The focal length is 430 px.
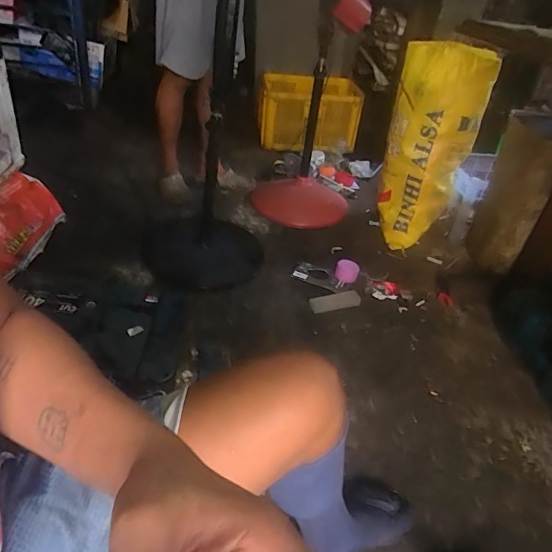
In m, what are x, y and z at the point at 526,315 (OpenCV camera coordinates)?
(0.724, 0.115, 1.263)

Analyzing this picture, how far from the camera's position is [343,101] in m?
2.143

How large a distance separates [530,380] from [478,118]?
0.804m

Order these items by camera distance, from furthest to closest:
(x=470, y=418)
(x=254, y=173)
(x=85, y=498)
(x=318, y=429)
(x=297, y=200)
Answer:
(x=254, y=173), (x=297, y=200), (x=470, y=418), (x=318, y=429), (x=85, y=498)

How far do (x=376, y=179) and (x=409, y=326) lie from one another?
877mm

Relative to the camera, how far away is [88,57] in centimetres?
218.6

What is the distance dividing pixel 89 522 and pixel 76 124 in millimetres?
2197

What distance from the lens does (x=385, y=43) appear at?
2.429 meters

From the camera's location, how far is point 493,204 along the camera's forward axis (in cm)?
151.3

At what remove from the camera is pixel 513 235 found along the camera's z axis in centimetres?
138.3

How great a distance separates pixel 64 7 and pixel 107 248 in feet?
4.452

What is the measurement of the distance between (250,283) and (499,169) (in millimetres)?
945

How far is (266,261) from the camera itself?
139.8cm

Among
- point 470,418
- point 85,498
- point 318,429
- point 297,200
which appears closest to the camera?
point 85,498

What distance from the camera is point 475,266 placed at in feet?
5.010

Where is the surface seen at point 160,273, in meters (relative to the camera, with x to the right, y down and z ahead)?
(-0.362, -0.008, 1.359)

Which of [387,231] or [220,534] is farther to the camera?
[387,231]

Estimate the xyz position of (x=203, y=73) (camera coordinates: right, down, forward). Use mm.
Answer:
(-224, -629, 1344)

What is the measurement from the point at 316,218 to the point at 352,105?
732mm

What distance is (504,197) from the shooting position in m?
1.453

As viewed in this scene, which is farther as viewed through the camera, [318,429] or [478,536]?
[478,536]

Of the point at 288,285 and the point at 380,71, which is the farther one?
the point at 380,71

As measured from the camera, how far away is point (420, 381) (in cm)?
110.7
